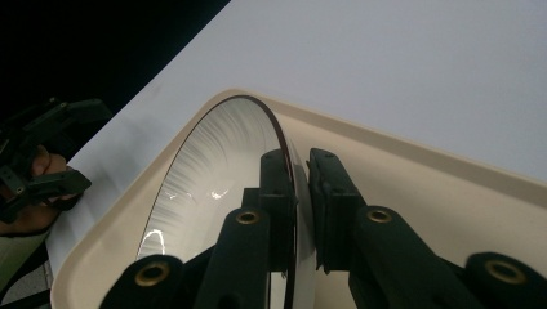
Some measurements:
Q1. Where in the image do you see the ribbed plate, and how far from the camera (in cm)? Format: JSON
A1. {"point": [213, 187], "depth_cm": 18.4}

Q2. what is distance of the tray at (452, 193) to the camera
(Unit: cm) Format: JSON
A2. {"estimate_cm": 16.1}

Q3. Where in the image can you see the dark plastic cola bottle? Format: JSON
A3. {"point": null}

